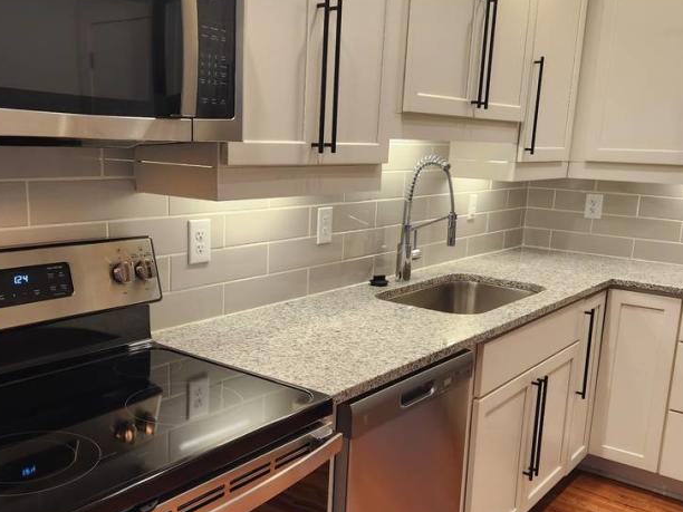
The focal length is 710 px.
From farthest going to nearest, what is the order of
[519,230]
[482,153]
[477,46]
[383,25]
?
[519,230] > [482,153] > [477,46] > [383,25]

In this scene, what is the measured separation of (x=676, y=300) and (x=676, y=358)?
0.22 metres

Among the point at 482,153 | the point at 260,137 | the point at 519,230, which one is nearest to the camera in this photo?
the point at 260,137

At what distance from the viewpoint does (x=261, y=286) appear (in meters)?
2.06

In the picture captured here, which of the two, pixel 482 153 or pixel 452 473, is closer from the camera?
pixel 452 473

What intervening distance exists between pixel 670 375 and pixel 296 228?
1628 mm

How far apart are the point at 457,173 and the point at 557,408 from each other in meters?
0.94

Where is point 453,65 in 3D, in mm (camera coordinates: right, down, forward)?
(330, -567, 2171)

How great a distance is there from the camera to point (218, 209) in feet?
6.16

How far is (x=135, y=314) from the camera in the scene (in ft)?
5.46

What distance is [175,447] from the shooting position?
116cm

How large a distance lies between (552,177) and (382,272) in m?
0.89

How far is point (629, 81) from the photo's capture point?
9.70 feet

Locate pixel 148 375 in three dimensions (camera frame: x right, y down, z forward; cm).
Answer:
(-42, 26, 150)

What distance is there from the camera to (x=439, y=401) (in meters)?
1.80

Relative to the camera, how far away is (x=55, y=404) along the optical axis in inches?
52.0

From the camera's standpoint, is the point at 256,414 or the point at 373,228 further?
the point at 373,228

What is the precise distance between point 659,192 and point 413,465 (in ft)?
6.60

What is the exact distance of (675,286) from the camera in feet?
9.03

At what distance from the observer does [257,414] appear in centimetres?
131

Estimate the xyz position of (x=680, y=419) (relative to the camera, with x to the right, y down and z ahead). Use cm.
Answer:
(129, 63, 281)

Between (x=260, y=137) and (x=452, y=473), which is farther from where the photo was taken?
(x=452, y=473)

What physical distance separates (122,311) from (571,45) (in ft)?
7.04
